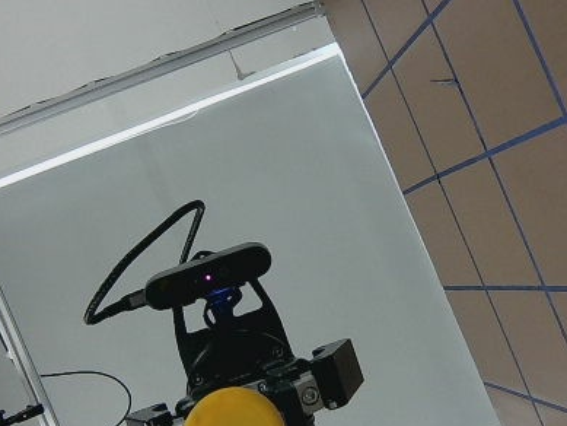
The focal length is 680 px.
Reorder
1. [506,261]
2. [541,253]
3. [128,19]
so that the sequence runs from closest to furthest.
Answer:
[541,253] < [506,261] < [128,19]

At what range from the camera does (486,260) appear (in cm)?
128.2

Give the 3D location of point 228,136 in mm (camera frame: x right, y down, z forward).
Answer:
(-208, -287, 2569)

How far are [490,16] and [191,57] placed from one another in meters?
0.80

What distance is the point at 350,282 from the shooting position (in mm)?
2549

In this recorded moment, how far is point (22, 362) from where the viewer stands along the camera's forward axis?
146.3 cm

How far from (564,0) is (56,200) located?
6.832 ft

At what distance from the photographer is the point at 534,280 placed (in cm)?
112.5

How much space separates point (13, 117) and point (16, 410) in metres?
0.74

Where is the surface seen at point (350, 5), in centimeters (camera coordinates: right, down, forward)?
(13.8, -42.8, 141.8)

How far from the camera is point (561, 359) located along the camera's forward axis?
114.0cm

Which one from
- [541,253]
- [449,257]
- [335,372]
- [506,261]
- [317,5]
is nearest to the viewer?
[335,372]

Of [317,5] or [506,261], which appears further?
[317,5]

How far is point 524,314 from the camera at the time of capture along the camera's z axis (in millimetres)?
1211

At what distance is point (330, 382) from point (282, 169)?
2233mm

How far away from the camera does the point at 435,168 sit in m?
1.34

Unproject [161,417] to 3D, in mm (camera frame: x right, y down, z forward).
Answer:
(-66, 110, 360)

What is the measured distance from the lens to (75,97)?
5.021ft

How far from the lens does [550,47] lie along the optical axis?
2.779 ft

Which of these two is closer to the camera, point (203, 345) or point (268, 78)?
point (203, 345)

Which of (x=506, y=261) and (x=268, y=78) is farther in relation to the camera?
(x=268, y=78)

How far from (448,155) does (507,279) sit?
25.1 centimetres

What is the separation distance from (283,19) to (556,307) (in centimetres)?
91.1
